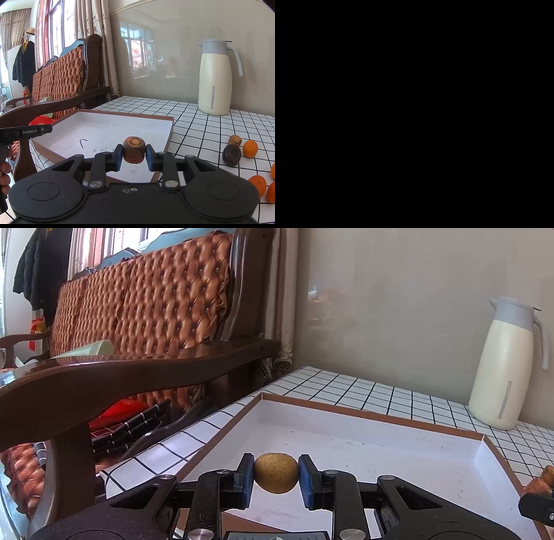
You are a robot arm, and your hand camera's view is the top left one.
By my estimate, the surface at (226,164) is 0.19 m from the camera.
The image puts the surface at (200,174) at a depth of 0.06 m.
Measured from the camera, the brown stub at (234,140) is 0.22 m away.
